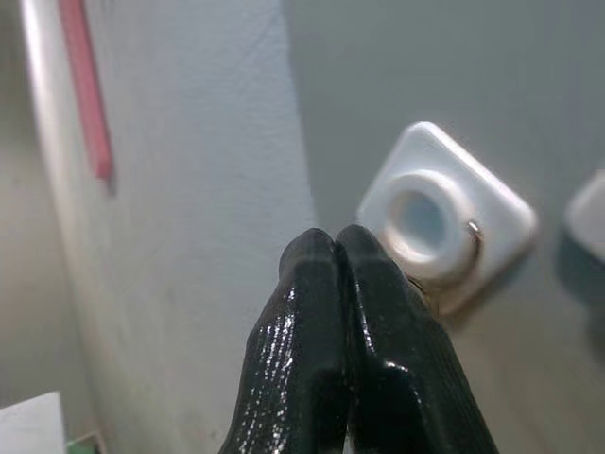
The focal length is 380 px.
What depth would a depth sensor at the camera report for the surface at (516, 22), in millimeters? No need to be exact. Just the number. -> 81
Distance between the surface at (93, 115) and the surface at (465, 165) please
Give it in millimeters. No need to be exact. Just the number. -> 516
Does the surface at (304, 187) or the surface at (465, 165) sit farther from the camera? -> surface at (304, 187)
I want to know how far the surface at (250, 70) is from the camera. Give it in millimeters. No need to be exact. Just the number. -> 178
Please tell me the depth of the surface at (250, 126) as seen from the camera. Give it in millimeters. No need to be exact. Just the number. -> 186
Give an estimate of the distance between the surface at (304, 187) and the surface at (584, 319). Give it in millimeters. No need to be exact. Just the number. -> 102
